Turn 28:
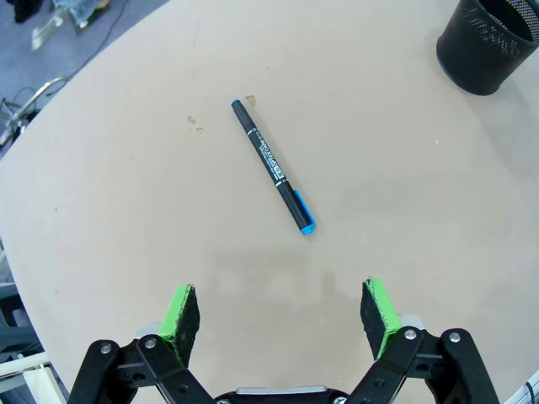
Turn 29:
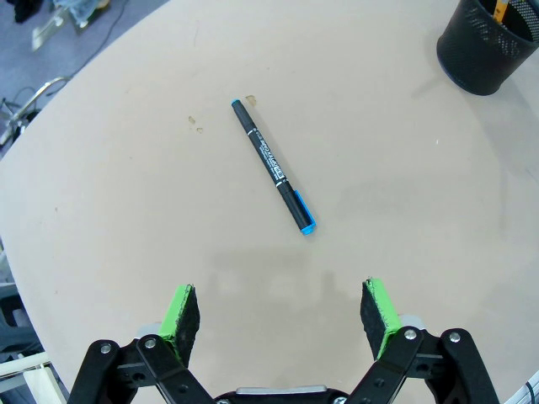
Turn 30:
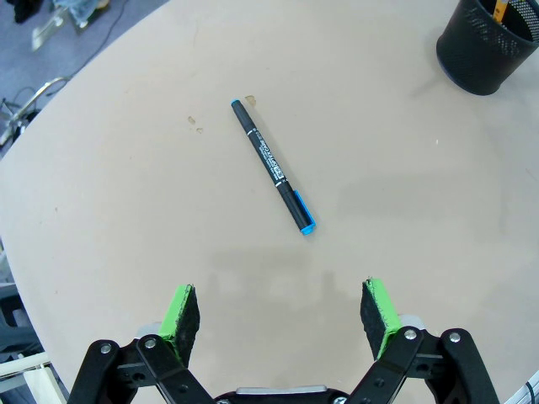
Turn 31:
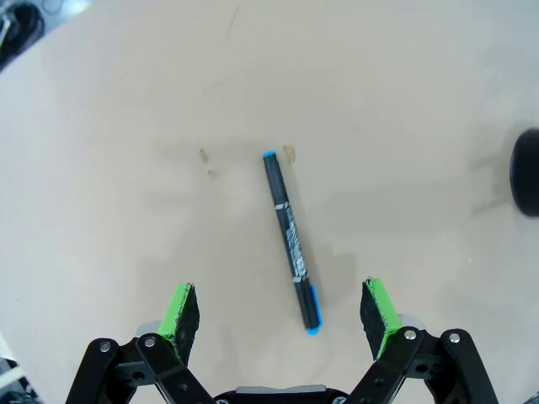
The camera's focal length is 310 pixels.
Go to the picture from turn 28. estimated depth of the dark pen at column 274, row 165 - 24 centimeters
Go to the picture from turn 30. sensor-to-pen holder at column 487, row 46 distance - 17 centimeters
